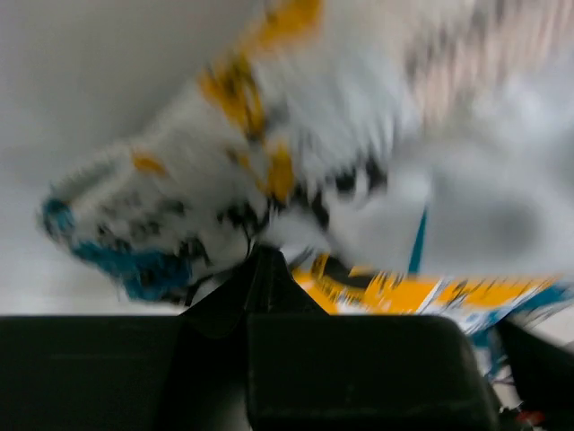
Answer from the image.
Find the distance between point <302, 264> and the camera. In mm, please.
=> 153 millimetres
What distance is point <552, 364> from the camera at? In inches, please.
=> 12.6 inches
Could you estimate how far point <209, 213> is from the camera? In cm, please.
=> 12.2 centimetres
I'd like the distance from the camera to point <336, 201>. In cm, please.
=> 13.2 centimetres
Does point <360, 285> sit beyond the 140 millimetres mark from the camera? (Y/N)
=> Y
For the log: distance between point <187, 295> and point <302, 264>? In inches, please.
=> 2.0 inches
